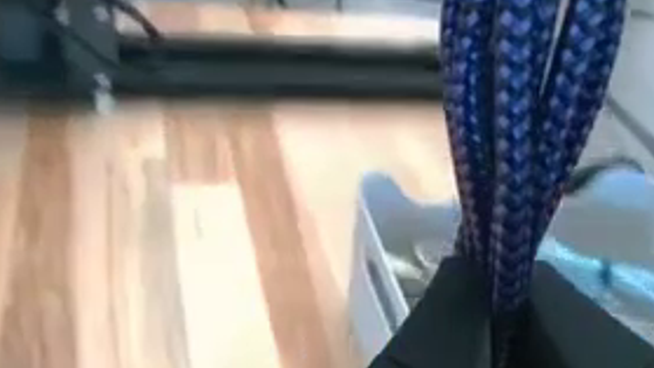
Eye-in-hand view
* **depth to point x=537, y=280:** 9.5 centimetres
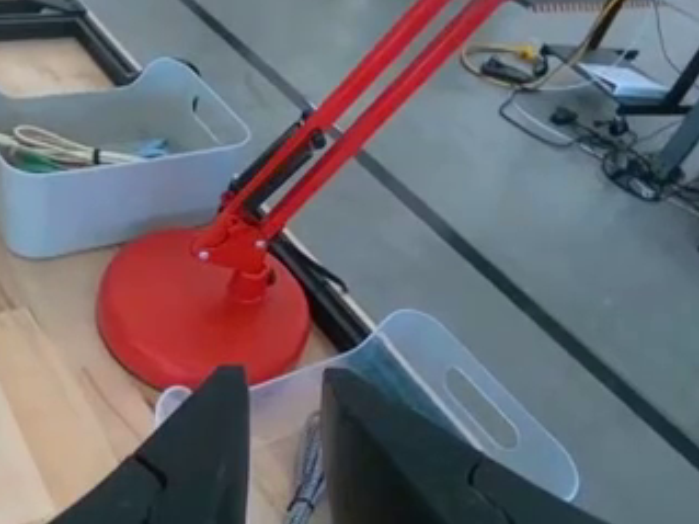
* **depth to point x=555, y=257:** 260.9 centimetres
